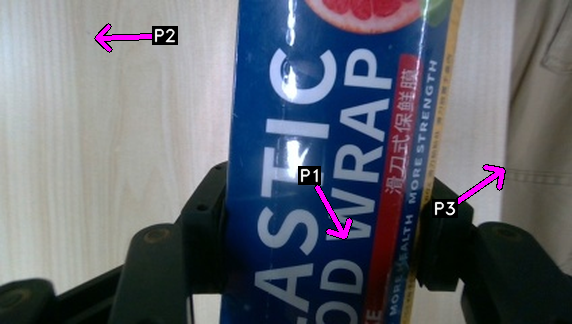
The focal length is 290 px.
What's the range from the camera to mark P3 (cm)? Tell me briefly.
Approximately 19.4 centimetres.
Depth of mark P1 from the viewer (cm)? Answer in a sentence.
The camera is 7.3 centimetres from mark P1.
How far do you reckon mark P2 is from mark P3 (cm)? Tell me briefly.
Somewhere around 28.5 centimetres.
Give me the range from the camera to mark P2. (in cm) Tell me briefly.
Approximately 19.5 centimetres.
